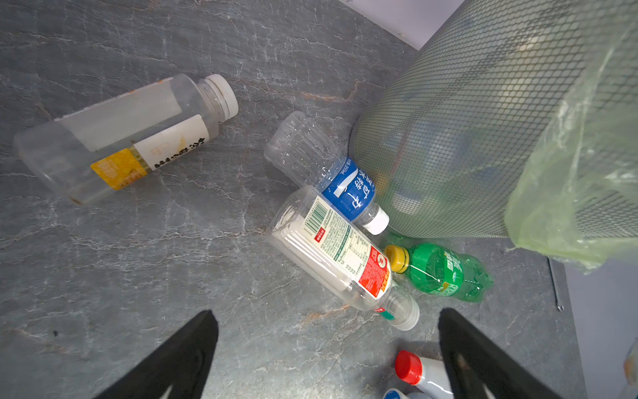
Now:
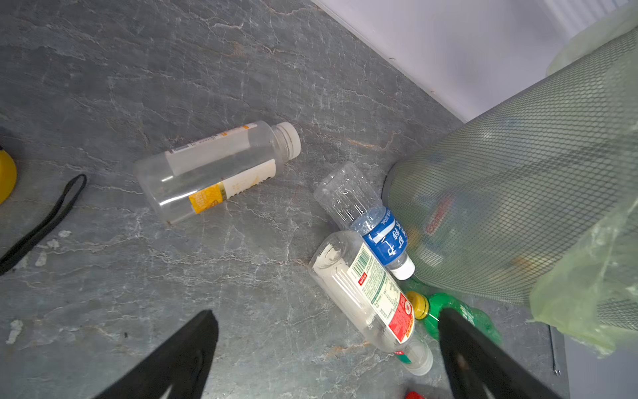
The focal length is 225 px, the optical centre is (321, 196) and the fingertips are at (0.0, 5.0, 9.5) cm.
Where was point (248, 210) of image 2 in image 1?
[189, 182]
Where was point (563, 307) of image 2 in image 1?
[538, 222]
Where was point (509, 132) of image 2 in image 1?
[468, 33]
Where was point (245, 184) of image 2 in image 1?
[169, 148]
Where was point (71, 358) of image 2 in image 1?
out of view
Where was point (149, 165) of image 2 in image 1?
[34, 137]
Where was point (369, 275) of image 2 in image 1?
[328, 230]
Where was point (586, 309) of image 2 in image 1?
[564, 218]
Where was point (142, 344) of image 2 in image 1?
[78, 340]
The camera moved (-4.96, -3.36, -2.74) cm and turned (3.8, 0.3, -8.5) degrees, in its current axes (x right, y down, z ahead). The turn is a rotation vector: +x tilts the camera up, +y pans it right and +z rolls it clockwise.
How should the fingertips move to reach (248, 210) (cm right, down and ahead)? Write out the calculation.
In image 1: (189, 182)
Lens distortion: small
Corrected for the turn = (189, 182) rotated by (-3.8, -0.3, 8.5) degrees = (190, 177)
Shift in x = 190 - 248 = -58 px
Pixels from centre = 190 - 321 = -131 px
Depth = (focal length * move right - pixels from centre * move ahead) / shift = (225 * (-4.96) - (-131) * (-2.74)) / (-58) = (-1116 - 358.94) / (-58) = -1474.94 / (-58) = 25.4 cm
Right of the camera: about -8.4 cm
Down from the camera: about 1.5 cm
From the fingertips = (right, down, depth) - fingertips = (-8.4, 1.5, 25.4) - (0.0, 5.0, 9.5) = (-8.4, -3.5, 15.9) cm
Between the fingers? no
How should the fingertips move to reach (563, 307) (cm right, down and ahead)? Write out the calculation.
In image 1: (538, 222)
Lens distortion: small, but non-square pixels can throw off triangulation
Depth: about 18.0 cm
Right of the camera: about 19.4 cm
Down from the camera: about 8.4 cm
From the fingertips = (right, down, depth) - fingertips = (19.4, 8.4, 18.0) - (0.0, 5.0, 9.5) = (19.4, 3.4, 8.5) cm
Between the fingers? no
